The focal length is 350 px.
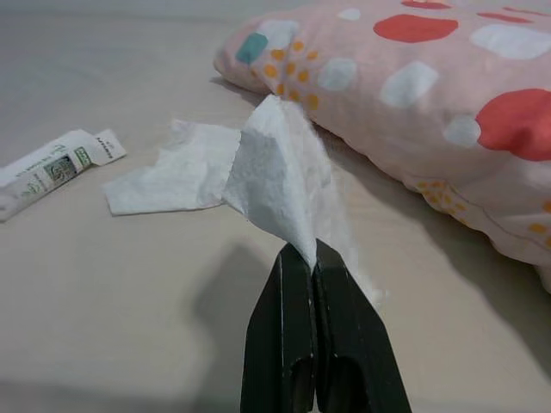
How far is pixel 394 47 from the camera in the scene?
0.985 feet

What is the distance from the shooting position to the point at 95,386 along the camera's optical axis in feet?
0.69

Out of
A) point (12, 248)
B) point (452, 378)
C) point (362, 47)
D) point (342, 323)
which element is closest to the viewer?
point (342, 323)

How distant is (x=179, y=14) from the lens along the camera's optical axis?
829 millimetres

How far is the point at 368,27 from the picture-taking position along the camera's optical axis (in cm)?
33.3

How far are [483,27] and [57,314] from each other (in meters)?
0.39

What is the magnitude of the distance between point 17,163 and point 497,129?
38.2 centimetres

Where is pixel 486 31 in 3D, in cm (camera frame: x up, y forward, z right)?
(13.9, 27.8, 16.8)

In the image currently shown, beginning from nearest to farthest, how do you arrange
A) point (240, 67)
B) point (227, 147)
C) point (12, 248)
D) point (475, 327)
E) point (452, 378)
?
1. point (452, 378)
2. point (475, 327)
3. point (12, 248)
4. point (227, 147)
5. point (240, 67)

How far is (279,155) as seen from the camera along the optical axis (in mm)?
96

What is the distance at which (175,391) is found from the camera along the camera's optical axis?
8.29 inches

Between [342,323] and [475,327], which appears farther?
[475,327]

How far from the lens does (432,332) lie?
23.7cm

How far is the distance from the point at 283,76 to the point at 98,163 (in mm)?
208

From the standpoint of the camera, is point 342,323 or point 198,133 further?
point 198,133

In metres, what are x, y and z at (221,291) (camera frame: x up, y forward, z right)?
(-0.062, 0.250, -0.040)

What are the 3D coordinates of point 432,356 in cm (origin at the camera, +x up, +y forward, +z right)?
(-9.9, 22.6, 10.1)

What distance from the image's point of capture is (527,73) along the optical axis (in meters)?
0.23

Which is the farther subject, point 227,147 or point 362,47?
point 227,147

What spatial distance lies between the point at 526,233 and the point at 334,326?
0.21 metres

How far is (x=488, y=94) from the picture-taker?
238 millimetres

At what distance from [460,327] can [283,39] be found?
0.32 meters

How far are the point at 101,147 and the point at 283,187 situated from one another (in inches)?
12.03
